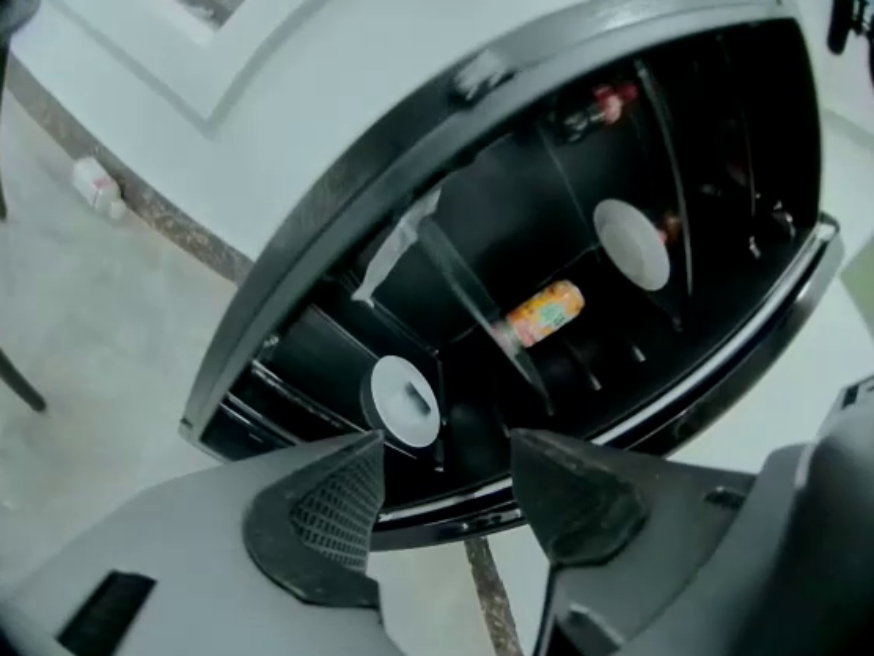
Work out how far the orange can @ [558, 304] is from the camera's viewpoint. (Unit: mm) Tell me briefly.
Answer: The distance between the lens and the orange can @ [558, 304] is 317 mm.
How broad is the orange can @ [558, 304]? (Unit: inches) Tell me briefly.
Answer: The estimated width of the orange can @ [558, 304] is 2.4 in.
